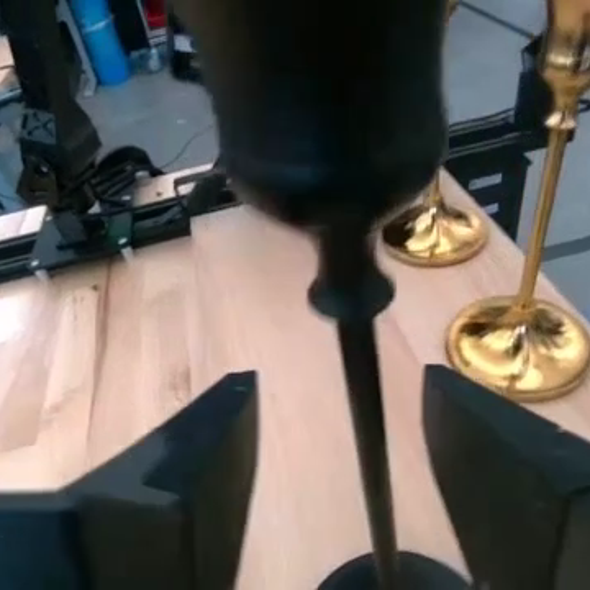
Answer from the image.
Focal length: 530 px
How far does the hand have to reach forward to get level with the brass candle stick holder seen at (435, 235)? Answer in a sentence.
The axial distance from the jaws to the brass candle stick holder seen at (435, 235) is 22.5 centimeters.
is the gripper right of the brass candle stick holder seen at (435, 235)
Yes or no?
No
